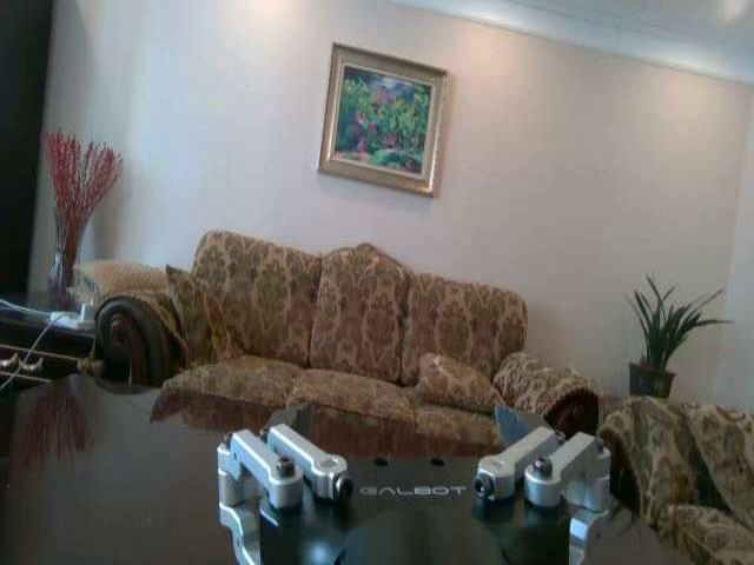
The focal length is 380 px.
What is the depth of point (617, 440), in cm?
151.1
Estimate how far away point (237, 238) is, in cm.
232.7
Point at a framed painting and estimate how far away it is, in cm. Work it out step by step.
Pixel: (385, 100)
Edges: (325, 113), (441, 127)
Size in pixels = √((441 - 325)² + (127 - 113)²) = 117 px
Actual size ≈ 79.6 cm
Distance from the camera = focal length × actual size / size in pixels = 380 × 79.6 / 117 = 258.5 cm
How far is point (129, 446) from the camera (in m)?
0.880
